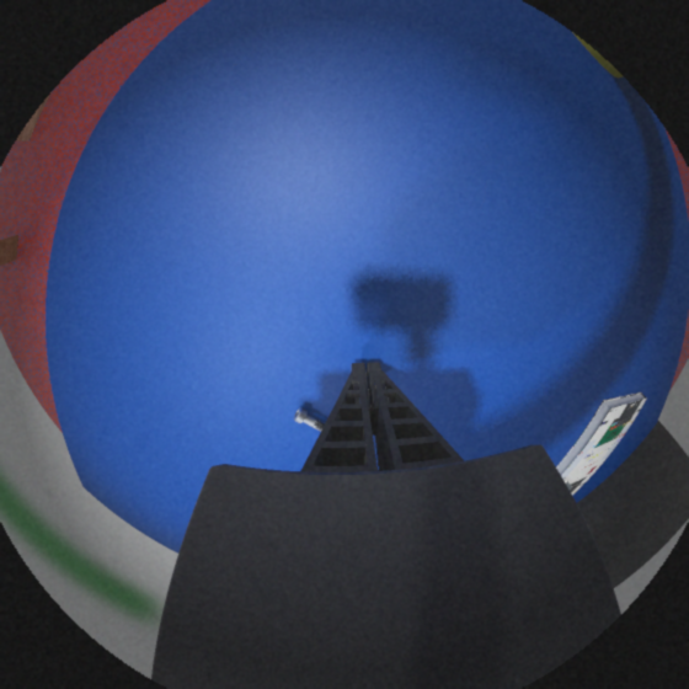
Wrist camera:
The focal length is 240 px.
the bolt seen at (308, 418) distance to camera (metres) = 0.140
depth reading for the book seen at (594, 432) (metres) = 0.152
camera depth of point (154, 388) (metres) = 0.144
far object point (471, 417) vs point (250, 347) = point (471, 417)
point (338, 369) depth (metres) = 0.132
direct distance the book seen at (594, 432)–the bolt seen at (308, 418) (metres) = 0.311
